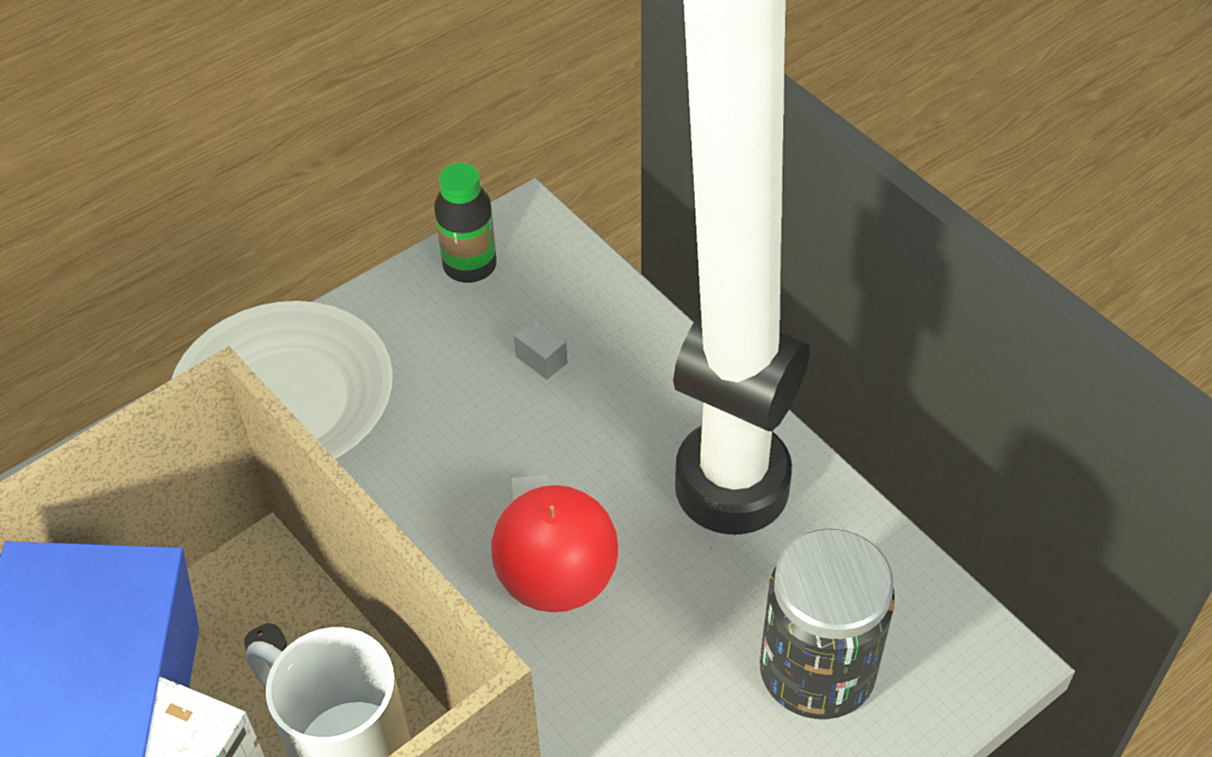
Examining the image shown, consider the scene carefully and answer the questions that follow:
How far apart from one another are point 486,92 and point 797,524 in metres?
1.357

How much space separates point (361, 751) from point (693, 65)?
1.445 ft

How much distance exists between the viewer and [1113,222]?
2134 millimetres

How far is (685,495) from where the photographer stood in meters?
1.090

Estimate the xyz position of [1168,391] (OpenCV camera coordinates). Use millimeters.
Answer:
(359, 8, 1012)

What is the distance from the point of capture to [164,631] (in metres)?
0.876

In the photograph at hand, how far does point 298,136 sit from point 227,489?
4.224 feet

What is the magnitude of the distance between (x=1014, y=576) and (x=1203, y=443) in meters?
0.293

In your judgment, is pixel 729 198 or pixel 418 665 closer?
pixel 729 198

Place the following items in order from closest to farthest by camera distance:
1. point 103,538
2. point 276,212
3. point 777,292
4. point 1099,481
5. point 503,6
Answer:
1. point 777,292
2. point 103,538
3. point 1099,481
4. point 276,212
5. point 503,6

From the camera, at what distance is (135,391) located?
1982 mm

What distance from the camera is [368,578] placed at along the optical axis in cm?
98.9

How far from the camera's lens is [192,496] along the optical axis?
1042mm

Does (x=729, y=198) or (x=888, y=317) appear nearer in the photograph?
(x=729, y=198)

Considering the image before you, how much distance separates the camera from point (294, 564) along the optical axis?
3.563ft

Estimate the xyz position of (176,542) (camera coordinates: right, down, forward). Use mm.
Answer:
(-287, 110, 1060)

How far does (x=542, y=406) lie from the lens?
117.1cm
